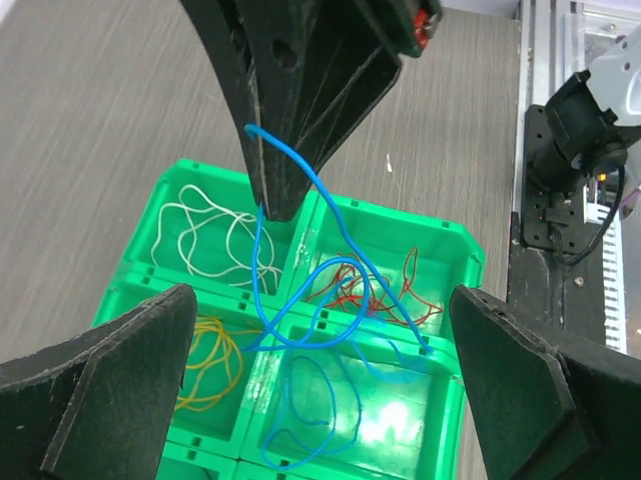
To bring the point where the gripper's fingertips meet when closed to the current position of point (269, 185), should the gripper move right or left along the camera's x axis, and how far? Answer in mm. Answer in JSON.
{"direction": "left", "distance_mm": 22}

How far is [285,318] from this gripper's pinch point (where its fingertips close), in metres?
0.231

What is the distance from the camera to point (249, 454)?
13.12 inches

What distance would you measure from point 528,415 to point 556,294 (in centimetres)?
42.8

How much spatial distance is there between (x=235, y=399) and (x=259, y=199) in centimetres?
29.8

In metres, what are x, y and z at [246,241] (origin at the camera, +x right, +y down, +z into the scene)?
(-0.080, 0.002, 0.480)

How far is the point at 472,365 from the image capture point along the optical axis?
0.126 m

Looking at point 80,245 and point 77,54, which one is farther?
point 77,54

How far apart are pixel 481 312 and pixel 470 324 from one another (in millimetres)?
11

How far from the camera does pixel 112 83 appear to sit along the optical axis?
56.4 centimetres

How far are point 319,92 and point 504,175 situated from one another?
1.407 ft

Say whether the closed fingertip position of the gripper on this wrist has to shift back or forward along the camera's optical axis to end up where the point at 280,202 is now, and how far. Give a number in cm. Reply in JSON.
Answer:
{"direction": "forward", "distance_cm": 2.5}

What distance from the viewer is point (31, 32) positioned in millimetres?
594

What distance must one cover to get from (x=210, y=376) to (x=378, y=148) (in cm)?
32.2

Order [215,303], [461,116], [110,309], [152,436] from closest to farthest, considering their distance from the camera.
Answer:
[152,436] < [215,303] < [110,309] < [461,116]

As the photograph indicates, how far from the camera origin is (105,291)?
1.398ft

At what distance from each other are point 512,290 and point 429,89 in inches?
11.13

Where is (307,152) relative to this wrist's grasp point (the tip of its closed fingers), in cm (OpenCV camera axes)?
(-0.7, -5.3, 2.0)

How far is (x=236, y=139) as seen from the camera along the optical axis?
1.753ft

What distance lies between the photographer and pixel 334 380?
42.8 cm

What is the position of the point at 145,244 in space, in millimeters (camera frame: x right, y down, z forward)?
(-174, 4, 440)

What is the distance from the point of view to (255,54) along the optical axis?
129mm

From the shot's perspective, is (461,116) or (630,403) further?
(461,116)

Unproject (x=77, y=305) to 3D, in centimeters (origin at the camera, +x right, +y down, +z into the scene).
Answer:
(-25.2, 6.8, 45.7)

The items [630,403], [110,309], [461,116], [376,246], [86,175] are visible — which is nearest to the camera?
[630,403]

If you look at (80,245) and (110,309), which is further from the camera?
(80,245)

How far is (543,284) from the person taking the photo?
18.38 inches
